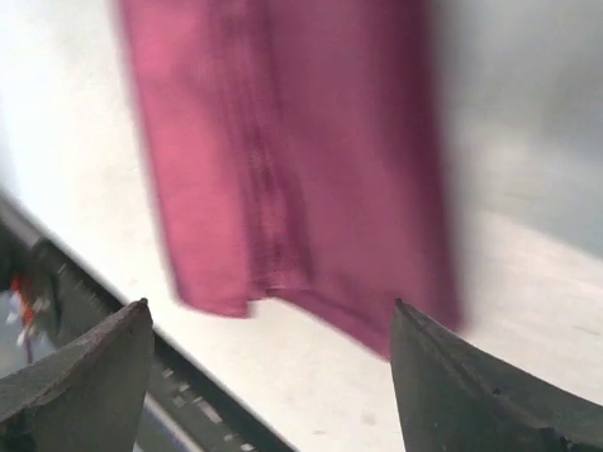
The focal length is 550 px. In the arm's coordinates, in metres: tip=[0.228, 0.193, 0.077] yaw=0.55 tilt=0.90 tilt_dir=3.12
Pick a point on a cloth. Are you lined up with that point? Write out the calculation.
Cloth: pixel (284, 71)
Where the gripper would land if lowered straight down: (402, 244)
Gap right in the image: about -0.059 m
Gap up in the image: about 0.051 m
Image right, in the arm's axes = (cos(yaw), sin(yaw)) = (cos(0.55), sin(0.55)) = (0.853, 0.523)
Image up, in the arm's axes = (-sin(yaw), cos(yaw)) = (-0.523, 0.853)
Move = gap right * image right + gap up * image up = -0.059 * (0.853, 0.523) + 0.051 * (-0.523, 0.853) = (-0.077, 0.013) m
New position = tip + move = (0.228, 0.193) + (-0.077, 0.013) = (0.151, 0.206) m
Distance to move = sqrt((-0.077)^2 + 0.013^2) = 0.078 m
Lined up (within 0.02 m)? 0.078 >= 0.02, so no
